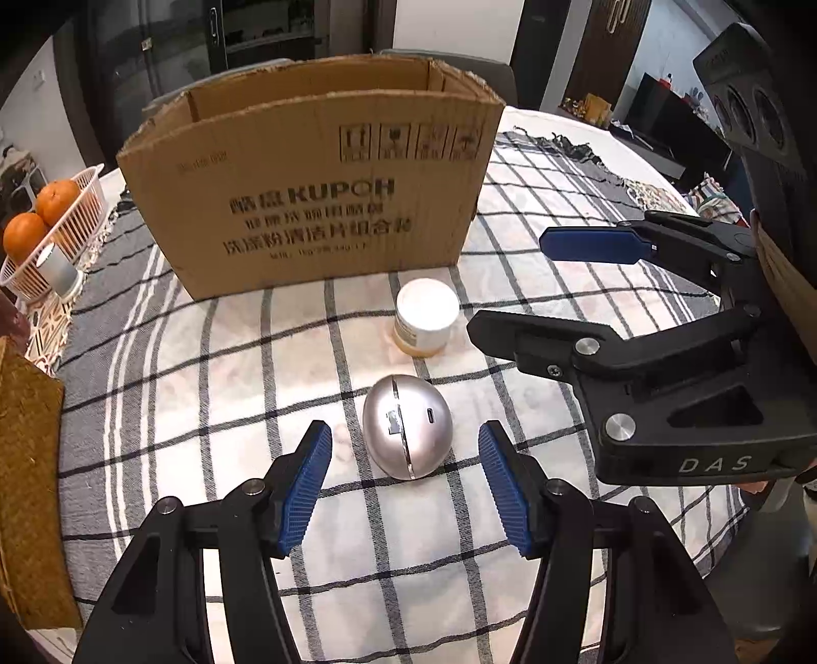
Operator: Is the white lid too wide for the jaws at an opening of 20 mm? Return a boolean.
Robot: true
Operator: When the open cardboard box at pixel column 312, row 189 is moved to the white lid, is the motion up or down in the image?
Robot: down
